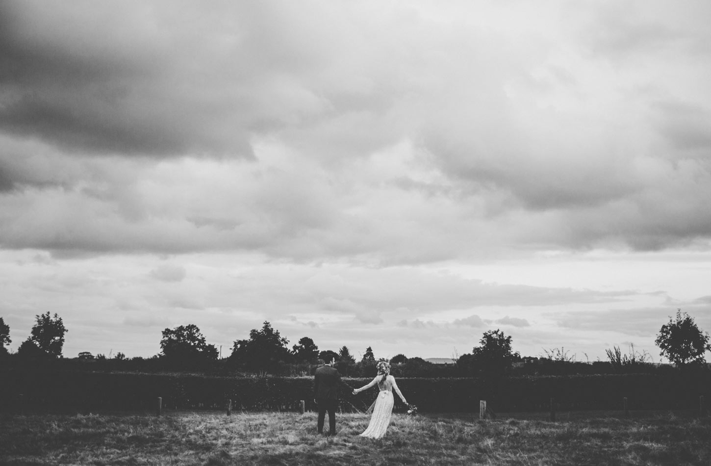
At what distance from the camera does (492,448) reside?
14.8m

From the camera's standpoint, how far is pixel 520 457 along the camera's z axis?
13.6 m

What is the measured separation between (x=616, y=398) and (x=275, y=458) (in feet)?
84.0

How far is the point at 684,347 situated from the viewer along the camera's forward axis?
137ft

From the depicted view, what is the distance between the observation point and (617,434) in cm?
1711

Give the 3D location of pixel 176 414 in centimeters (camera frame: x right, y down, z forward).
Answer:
(-816, 829, 2698)

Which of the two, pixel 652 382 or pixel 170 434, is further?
pixel 652 382

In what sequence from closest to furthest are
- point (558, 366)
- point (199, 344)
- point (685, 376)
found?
point (685, 376)
point (558, 366)
point (199, 344)

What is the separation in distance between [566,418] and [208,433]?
1617cm

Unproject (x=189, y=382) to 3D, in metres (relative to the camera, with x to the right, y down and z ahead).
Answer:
(-9.20, 8.27, 32.75)

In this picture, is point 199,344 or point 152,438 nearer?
point 152,438

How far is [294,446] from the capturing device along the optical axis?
14383 millimetres

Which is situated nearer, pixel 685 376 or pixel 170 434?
pixel 170 434

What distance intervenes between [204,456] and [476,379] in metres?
21.8

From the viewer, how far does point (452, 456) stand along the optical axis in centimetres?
1359

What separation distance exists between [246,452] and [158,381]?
829 inches

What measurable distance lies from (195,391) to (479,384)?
51.3ft

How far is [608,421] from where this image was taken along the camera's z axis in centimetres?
2141

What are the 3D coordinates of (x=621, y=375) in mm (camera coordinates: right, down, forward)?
(14458, 7783, 32188)

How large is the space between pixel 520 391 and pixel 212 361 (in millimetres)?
31426

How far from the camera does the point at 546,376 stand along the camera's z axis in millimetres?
32438

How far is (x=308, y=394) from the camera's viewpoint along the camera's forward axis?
106ft

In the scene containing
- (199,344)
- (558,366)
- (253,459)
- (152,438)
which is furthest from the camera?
(199,344)
